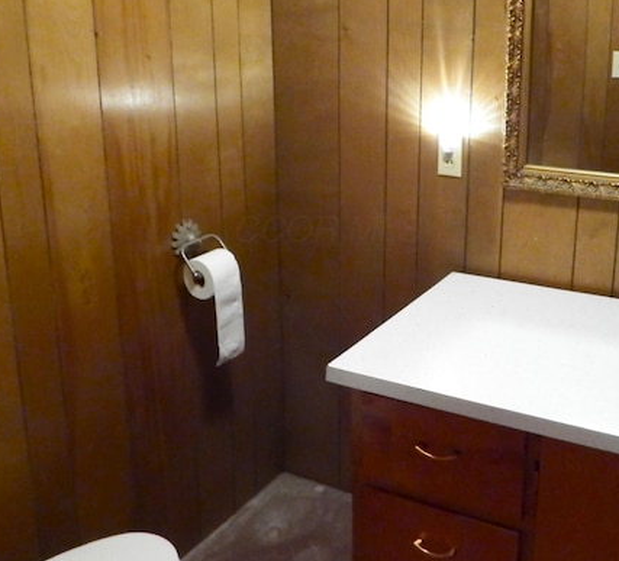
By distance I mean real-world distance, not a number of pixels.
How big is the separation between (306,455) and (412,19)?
136 centimetres

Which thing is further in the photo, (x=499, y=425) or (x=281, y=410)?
(x=281, y=410)

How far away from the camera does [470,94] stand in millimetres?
1990

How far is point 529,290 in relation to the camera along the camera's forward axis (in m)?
2.01

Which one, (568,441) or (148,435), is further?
(148,435)

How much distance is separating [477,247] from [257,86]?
0.73 metres

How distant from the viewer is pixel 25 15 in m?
1.55

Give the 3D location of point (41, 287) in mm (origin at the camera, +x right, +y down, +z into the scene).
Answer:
(-544, 14, 1697)

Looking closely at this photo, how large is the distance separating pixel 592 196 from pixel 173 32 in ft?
3.42

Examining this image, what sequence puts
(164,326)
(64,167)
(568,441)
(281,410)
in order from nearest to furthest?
(568,441) < (64,167) < (164,326) < (281,410)

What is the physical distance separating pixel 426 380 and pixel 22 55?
0.98 m

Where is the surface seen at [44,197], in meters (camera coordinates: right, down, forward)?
(-0.53, -0.17, 1.66)

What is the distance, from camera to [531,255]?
6.66ft

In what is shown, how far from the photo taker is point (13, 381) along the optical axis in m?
1.68

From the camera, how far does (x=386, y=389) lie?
1.59 m

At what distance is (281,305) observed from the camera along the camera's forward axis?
2481 millimetres

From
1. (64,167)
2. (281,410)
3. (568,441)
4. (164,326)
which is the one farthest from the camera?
(281,410)

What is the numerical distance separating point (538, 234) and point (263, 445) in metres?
1.08

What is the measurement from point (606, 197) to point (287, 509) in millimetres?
1309

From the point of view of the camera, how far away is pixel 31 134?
1.60m

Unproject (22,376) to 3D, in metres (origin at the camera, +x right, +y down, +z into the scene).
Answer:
(-0.58, 0.19, 1.69)

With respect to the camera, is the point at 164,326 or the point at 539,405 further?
the point at 164,326

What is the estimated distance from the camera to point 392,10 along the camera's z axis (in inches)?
80.1
